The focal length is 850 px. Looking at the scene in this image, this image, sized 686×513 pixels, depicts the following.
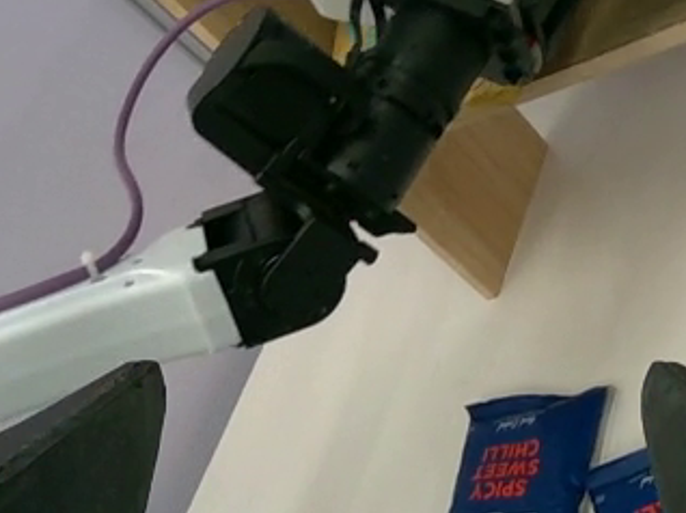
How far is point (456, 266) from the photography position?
781mm

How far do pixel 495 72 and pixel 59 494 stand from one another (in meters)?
0.403

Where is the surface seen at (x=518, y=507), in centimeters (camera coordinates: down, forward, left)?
(17.9, 59.1, -12.5)

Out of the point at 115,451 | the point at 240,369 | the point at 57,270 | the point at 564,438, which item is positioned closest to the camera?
the point at 115,451

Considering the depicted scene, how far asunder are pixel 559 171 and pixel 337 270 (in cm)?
47.2

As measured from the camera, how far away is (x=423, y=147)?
44.4cm

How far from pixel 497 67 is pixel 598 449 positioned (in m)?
0.301

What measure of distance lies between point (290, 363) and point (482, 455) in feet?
1.302

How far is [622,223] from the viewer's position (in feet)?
2.399

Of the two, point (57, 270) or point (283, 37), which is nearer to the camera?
point (283, 37)

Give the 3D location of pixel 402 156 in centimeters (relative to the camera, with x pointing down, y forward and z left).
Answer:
(-5.2, 43.7, -3.1)

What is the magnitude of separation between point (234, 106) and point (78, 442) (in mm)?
313

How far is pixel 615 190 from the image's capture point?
765 mm

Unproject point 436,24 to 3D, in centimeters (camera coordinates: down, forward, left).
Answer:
(-12.1, 44.0, -4.9)

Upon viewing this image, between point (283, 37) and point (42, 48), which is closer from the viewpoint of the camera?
point (283, 37)

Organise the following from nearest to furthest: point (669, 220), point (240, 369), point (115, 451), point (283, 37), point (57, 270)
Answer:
point (115, 451) → point (283, 37) → point (669, 220) → point (57, 270) → point (240, 369)

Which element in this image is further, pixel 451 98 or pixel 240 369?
pixel 240 369

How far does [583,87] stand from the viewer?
0.908 metres

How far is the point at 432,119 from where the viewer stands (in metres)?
0.440

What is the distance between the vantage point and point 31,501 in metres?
0.099

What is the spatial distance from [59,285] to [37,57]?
0.637m

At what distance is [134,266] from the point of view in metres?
0.455

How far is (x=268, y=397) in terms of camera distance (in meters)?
0.996
